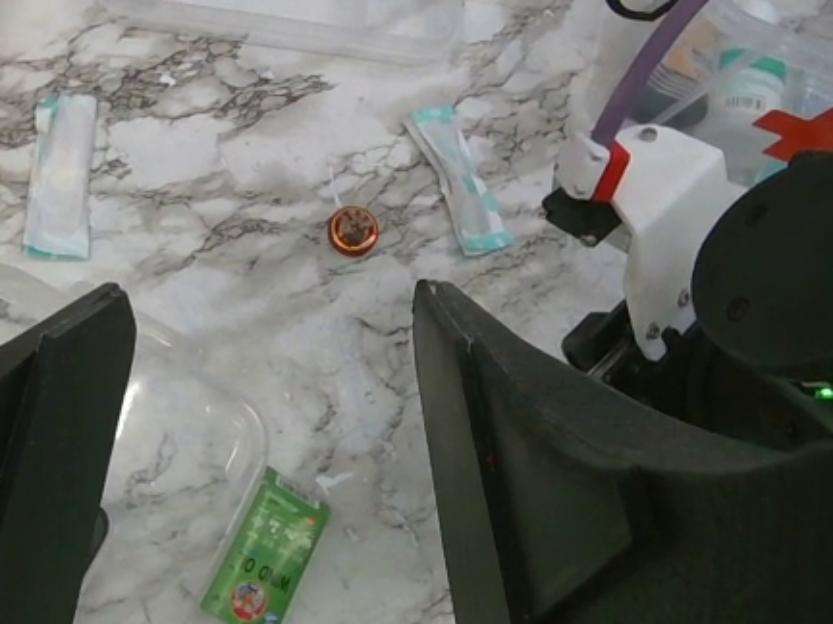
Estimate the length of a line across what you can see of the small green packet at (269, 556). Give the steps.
Real size ≈ 3.2 cm
Edge pixels: (234, 539), (304, 573)
Size in the image = √((304 − 234)² + (573 − 539)²) = 78 px
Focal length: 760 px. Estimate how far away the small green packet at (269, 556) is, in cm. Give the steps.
Depth = focal length × real size / size in the image = 760 × 3.2 / 78 = 31.2 cm
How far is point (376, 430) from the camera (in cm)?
36.3
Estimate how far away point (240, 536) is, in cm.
31.9
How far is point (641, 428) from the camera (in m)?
0.076
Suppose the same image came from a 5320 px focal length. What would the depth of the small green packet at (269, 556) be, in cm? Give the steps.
Depth = focal length × real size / size in the image = 5320 × 3.2 / 78 = 218.3 cm
